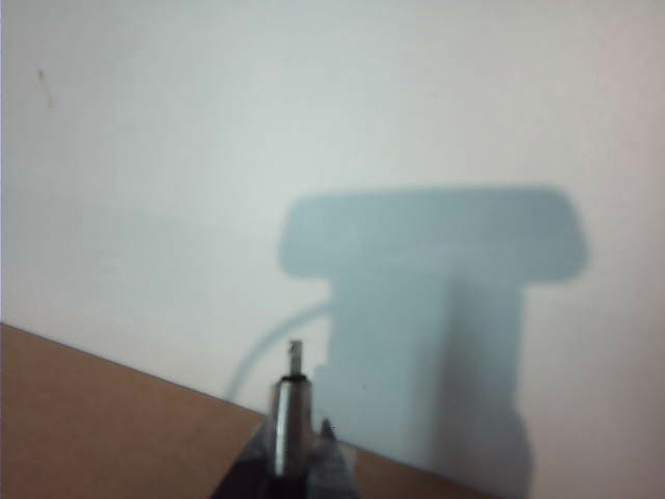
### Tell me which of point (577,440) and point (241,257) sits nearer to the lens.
Point (577,440).

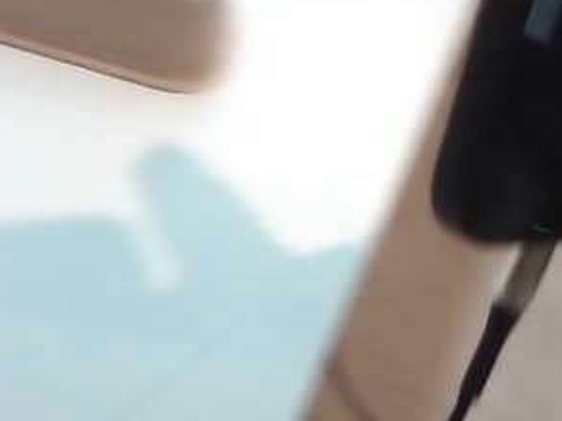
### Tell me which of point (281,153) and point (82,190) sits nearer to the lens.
Point (82,190).

